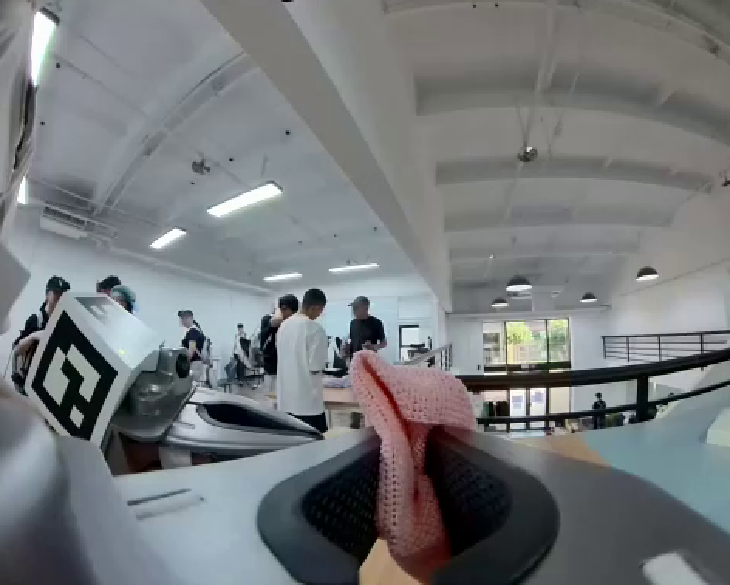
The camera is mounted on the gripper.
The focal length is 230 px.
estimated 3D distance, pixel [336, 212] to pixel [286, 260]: 2.82 m
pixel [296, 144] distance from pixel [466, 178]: 2.59 m
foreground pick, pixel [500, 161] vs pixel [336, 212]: pixel [500, 161]
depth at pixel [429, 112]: 2.16 m
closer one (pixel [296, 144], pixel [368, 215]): pixel [296, 144]
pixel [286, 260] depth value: 6.97 m
